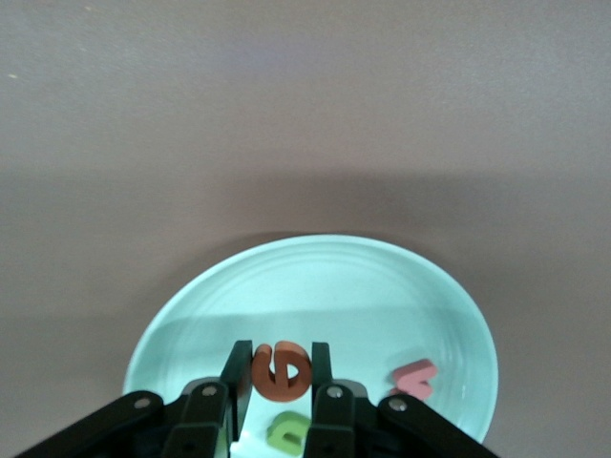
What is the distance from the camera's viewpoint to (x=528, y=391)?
0.783 feet

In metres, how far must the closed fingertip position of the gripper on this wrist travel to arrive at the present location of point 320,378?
0.04

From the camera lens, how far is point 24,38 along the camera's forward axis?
0.526 ft

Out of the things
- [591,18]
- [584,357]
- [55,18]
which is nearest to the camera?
[55,18]

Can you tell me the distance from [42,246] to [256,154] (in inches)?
4.62

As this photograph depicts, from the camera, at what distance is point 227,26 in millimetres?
167

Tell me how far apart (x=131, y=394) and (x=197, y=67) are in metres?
0.14

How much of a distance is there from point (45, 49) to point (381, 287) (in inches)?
7.68

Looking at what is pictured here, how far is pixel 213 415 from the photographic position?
0.11 metres

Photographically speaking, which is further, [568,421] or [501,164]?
[568,421]

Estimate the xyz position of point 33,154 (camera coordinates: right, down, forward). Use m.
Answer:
(-0.129, -0.036, 0.173)

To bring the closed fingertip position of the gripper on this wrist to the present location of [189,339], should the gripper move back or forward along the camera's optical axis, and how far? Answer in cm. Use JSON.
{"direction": "forward", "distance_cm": 2.9}

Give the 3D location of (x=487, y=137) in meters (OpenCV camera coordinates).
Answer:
(0.094, -0.049, 0.193)

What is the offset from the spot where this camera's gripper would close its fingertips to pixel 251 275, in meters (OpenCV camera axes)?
(-0.018, -0.037, 0.026)

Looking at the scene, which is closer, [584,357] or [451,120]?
[451,120]

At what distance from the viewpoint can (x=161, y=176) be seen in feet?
0.59

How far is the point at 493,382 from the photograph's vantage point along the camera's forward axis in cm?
20.3

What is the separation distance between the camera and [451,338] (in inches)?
8.24

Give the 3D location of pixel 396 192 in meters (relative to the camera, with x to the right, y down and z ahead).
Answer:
(0.047, -0.020, 0.195)

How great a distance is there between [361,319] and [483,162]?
0.352ft

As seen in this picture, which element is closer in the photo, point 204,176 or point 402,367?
point 204,176

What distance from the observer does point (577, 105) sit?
0.19m

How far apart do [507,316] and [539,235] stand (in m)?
0.05

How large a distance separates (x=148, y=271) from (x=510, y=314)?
0.21 m

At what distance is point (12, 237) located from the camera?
0.18 meters

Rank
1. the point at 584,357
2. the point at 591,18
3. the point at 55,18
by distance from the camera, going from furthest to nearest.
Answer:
the point at 584,357 > the point at 591,18 > the point at 55,18

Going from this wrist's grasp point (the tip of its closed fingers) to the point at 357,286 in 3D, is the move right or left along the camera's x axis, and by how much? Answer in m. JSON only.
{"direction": "right", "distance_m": 0.037}
